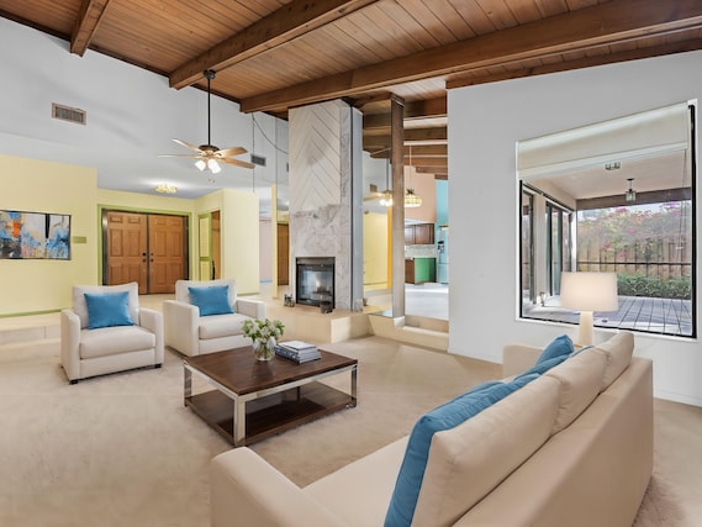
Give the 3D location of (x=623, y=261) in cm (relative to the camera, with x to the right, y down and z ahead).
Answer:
(279, -3, 401)

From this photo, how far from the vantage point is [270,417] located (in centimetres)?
265

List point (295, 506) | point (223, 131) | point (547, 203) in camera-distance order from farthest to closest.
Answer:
1. point (223, 131)
2. point (547, 203)
3. point (295, 506)

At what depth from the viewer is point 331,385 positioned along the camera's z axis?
3449 mm

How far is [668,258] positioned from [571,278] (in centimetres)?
142

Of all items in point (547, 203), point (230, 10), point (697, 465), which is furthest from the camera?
point (547, 203)

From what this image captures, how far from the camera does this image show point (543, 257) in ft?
15.4

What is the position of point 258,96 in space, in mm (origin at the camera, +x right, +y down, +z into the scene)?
(-1449, -2607, 6046)

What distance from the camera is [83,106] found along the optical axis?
4.71 metres

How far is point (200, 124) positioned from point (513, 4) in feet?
14.5

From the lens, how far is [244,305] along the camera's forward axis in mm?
4825

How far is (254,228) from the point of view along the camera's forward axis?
27.9 feet

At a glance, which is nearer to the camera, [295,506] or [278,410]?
[295,506]

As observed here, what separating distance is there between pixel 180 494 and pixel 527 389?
175 centimetres

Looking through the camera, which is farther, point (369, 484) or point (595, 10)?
point (595, 10)

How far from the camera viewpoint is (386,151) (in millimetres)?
7882

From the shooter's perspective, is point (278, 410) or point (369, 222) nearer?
point (278, 410)

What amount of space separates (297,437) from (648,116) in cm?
388

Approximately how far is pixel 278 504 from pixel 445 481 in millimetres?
482

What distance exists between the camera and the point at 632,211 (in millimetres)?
3914

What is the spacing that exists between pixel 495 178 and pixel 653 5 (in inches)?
70.3

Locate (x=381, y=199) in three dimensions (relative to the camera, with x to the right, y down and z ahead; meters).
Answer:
(0.59, -1.24, 7.49)

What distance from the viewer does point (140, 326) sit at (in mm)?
4132
